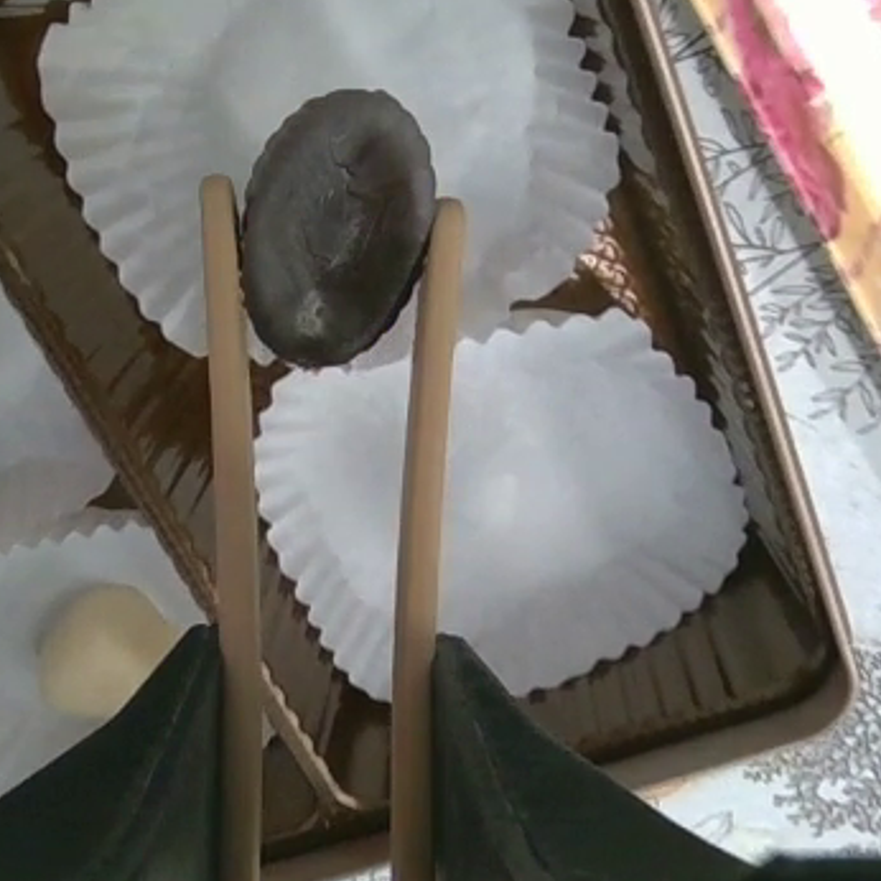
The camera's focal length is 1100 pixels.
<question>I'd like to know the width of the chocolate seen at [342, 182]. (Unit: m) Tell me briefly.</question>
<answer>The span of the chocolate seen at [342, 182] from edge to edge is 0.02 metres.</answer>
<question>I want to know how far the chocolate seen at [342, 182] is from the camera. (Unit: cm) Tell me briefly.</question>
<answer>From where the picture was taken, the chocolate seen at [342, 182] is about 13 centimetres away.</answer>
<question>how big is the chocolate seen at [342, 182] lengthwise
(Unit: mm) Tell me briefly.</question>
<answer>The length of the chocolate seen at [342, 182] is about 33 millimetres.</answer>
